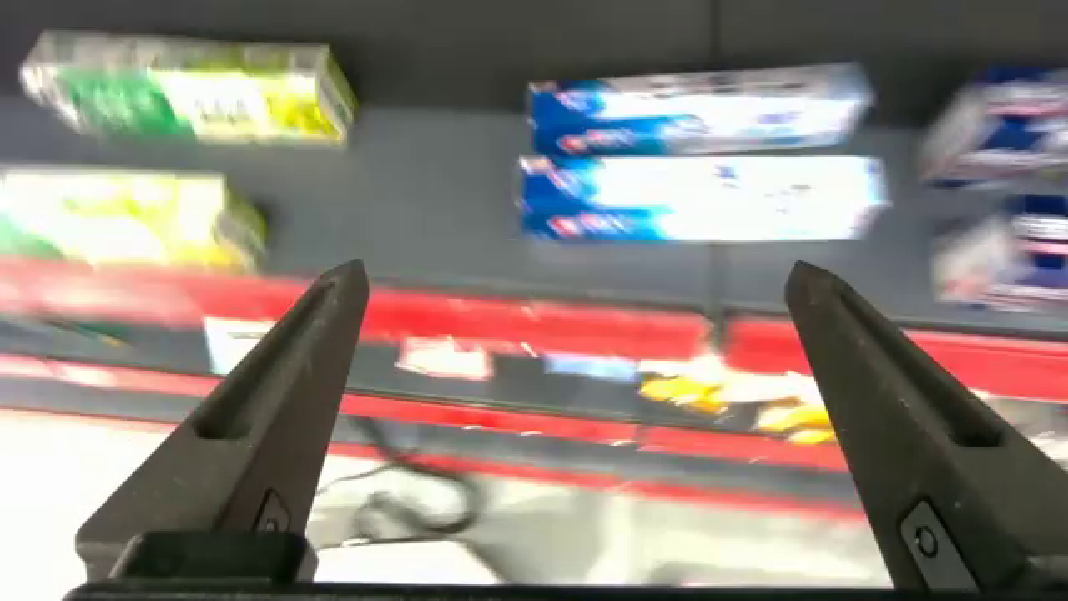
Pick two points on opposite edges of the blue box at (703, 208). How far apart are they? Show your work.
Real size ≈ 5.0 cm
Edge pixels: (703, 157), (703, 241)
Size in the image = 241 − 157 = 84 px
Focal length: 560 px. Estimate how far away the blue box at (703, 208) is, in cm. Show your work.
Distance = focal length × real size ÷ size in the image = 560 × 5.0 ÷ 84 = 33.3 cm
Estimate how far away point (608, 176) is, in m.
0.321
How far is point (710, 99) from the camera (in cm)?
34.0
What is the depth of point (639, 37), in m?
0.427
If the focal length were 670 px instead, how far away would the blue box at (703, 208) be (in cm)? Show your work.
Distance = focal length × real size ÷ size in the image = 670 × 5.0 ÷ 84 = 39.9 cm
